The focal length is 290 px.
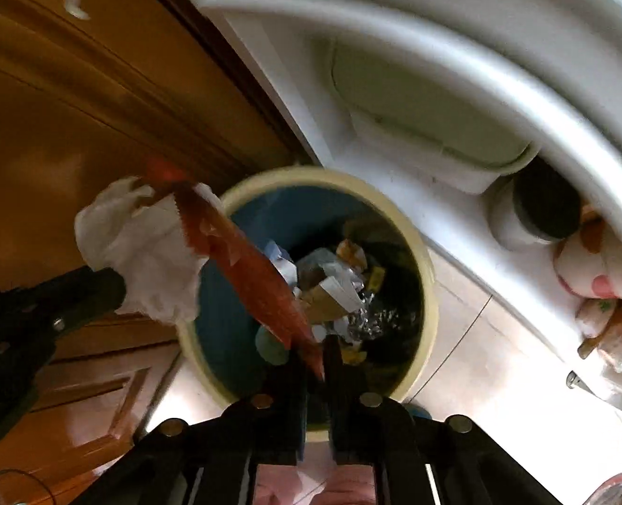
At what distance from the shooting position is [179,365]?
0.550 meters

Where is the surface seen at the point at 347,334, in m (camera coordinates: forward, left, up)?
(0.397, -0.051, -0.115)

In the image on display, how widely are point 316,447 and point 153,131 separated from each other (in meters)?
0.535

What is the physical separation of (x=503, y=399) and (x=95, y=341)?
0.659m

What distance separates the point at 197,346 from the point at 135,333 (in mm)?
188

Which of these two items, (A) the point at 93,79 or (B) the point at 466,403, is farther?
(B) the point at 466,403

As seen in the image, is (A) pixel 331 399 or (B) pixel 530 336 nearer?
(A) pixel 331 399

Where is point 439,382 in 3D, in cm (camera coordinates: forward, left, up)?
(41.8, -21.7, -21.4)

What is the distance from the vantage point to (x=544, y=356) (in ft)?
1.204

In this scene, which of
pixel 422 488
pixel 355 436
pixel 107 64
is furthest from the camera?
pixel 107 64

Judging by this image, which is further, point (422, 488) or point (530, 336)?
point (530, 336)

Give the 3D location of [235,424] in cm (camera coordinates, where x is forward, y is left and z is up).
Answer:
(6.4, 2.0, -4.4)

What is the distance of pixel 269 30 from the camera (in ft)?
0.637

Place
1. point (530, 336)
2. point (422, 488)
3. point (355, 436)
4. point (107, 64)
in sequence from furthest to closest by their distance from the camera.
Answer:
point (530, 336) > point (107, 64) > point (355, 436) > point (422, 488)

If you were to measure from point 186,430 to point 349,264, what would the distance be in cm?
33.6

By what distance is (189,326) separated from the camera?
285mm

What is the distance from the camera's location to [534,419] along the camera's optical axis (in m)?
0.355

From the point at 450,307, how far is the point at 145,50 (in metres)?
0.517

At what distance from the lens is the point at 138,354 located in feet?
1.380

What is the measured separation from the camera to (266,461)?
6.1 centimetres

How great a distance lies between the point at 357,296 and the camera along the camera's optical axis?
0.383m

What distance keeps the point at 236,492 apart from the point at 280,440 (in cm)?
2.4

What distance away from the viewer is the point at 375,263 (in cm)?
39.5
